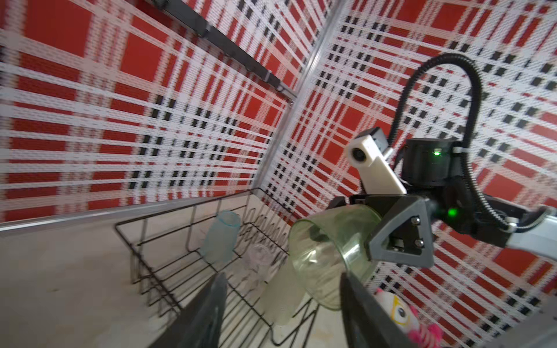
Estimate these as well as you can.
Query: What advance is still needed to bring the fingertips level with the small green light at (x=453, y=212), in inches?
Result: 6.1 in
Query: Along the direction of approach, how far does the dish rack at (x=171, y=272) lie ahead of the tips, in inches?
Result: 8.7 in
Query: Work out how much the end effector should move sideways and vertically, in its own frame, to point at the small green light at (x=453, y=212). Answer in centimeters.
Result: 24.0 cm to the right and 8.1 cm down
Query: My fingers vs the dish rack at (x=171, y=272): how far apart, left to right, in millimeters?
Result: 232 mm to the left
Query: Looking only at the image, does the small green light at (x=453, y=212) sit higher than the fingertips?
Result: yes
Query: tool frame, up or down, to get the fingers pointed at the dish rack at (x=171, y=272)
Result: down
